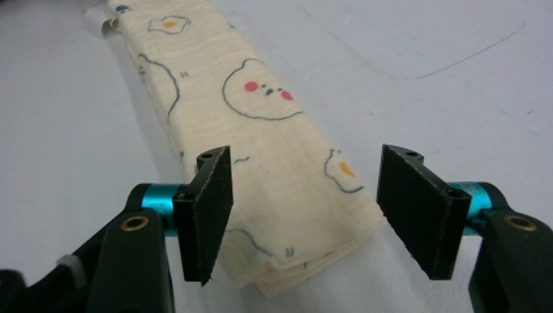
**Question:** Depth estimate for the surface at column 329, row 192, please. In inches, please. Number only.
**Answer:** 5.0

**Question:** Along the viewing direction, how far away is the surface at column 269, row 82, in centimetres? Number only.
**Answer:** 16.8

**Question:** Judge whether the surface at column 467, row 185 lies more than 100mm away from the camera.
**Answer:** No

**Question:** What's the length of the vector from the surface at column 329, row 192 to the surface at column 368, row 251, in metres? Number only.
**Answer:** 0.031

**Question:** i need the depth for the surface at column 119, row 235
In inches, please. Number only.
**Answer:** 2.4

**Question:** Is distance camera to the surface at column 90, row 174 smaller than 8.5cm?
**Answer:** No

